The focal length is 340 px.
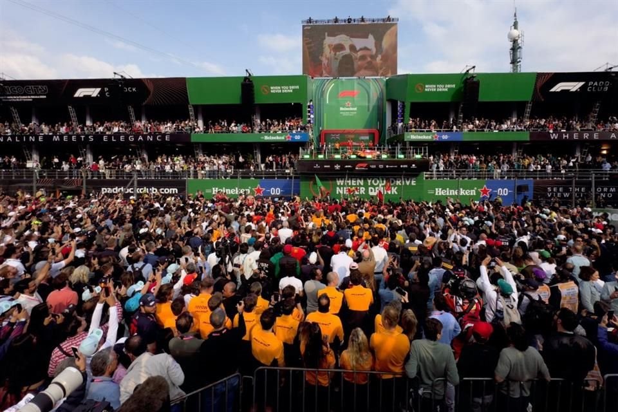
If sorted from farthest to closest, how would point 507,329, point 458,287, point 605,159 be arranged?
point 605,159 → point 458,287 → point 507,329

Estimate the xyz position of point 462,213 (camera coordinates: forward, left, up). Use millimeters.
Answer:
(13812, -6167, -297)

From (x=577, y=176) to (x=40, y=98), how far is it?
44702 millimetres

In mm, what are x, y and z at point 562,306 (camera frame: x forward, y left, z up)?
(5477, -4044, -1594)

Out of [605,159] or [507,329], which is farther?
[605,159]

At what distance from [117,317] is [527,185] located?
2628 centimetres

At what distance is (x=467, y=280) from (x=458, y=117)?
95.5ft

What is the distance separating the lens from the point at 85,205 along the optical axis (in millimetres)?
16500

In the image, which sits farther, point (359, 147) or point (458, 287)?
point (359, 147)

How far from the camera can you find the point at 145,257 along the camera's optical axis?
750 centimetres

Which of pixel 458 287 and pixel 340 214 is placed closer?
pixel 458 287

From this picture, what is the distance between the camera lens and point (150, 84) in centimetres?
3050

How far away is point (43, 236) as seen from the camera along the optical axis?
912 cm

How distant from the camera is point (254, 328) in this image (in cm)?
445

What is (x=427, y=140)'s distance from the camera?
93.4ft

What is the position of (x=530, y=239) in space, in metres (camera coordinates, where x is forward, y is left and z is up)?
(9.35, -6.01, -0.92)

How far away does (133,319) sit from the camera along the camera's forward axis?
4730mm

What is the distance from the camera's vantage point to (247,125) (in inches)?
1238

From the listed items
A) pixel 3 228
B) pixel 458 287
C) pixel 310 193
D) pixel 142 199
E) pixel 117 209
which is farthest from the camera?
pixel 310 193

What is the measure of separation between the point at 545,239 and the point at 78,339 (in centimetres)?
1069

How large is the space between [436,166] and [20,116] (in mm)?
39802

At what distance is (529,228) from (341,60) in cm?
2948

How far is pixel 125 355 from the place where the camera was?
3.92 m
